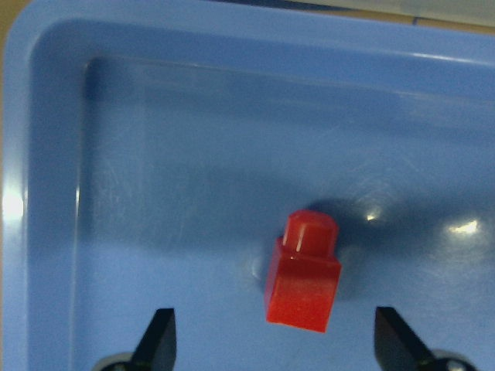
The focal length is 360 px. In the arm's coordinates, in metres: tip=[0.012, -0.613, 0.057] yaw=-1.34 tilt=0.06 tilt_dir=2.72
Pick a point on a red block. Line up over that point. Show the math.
Red block: at (302, 270)
Where the gripper would land: (275, 293)
Offset right in the picture ≈ 0.014 m
Offset up in the picture ≈ 0.012 m
Picture right, in the arm's axes = (cos(yaw), sin(yaw)) = (cos(-1.34), sin(-1.34)) = (0.229, -0.973)
Picture up, in the arm's axes = (-sin(yaw), cos(yaw)) = (0.973, 0.229)
Move = offset right × picture right + offset up × picture up = 0.014 × (0.229, -0.973) + 0.012 × (0.973, 0.229) = (0.015, -0.011) m
Target = tip + move = (0.012, -0.613) + (0.015, -0.011) = (0.027, -0.624) m
Distance to move = √(0.015² + (-0.011)²) = 0.019 m
Lined up to begin with (within 0.02 m)? 0.019 < 0.02, so yes
